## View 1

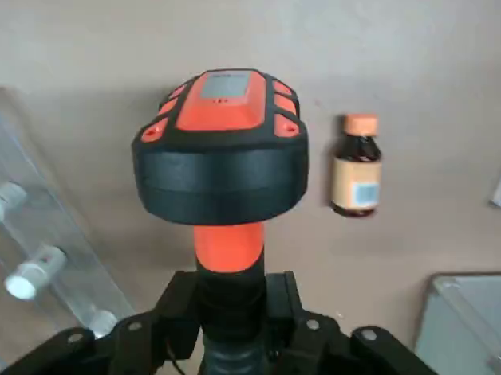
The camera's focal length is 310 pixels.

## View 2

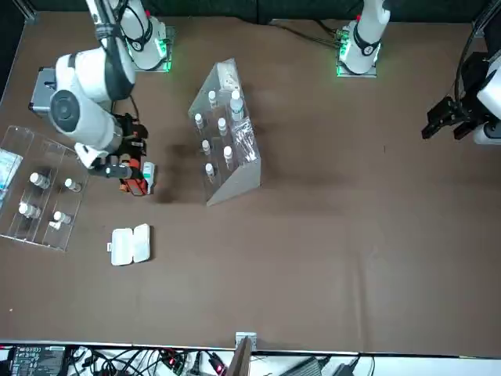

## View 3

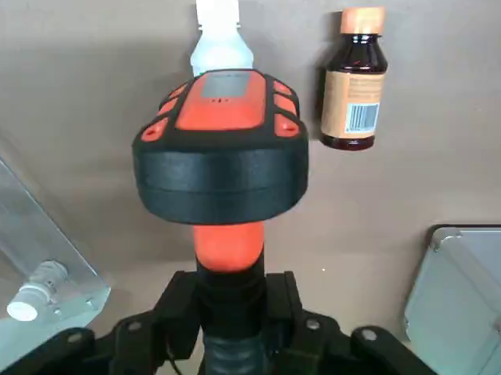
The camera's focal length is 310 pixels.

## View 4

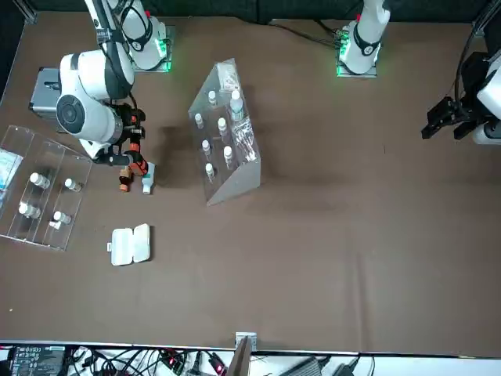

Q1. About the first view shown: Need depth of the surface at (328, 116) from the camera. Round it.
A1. About 31cm from the camera.

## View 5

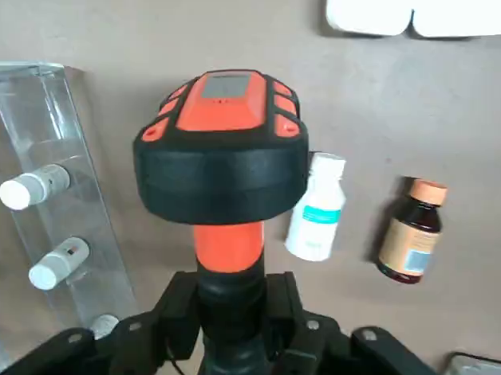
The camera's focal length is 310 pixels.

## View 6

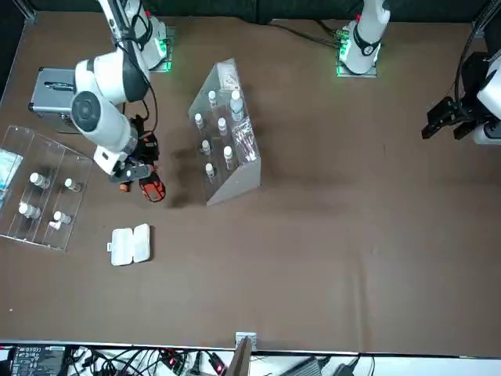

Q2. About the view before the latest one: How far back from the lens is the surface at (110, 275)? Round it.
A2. About 36cm from the camera.

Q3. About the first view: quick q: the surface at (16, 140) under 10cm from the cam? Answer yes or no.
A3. no

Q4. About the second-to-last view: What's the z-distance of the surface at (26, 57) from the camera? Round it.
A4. It's about 29cm away.

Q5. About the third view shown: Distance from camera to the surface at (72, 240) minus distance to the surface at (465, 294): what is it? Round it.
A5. 5cm farther.

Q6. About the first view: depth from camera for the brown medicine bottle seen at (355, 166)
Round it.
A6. Estimated at 29cm.

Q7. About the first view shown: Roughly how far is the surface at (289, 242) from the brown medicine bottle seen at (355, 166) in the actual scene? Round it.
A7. Close to 12cm.

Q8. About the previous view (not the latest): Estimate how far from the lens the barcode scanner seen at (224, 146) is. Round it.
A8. Looks like 8cm.

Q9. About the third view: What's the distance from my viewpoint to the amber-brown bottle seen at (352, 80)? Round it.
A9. The amber-brown bottle seen at (352, 80) sits about 22cm away.

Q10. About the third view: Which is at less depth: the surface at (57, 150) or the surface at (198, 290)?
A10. The surface at (198, 290), it seems.

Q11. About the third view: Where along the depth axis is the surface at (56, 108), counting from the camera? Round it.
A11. Its depth is about 26cm.

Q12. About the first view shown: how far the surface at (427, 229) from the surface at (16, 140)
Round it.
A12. It comes to 46cm.

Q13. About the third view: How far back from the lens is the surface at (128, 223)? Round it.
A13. Maybe 32cm.

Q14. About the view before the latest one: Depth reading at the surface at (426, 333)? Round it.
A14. Somewhere near 37cm.

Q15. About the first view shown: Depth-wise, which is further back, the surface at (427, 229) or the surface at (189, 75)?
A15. The surface at (427, 229) is further.

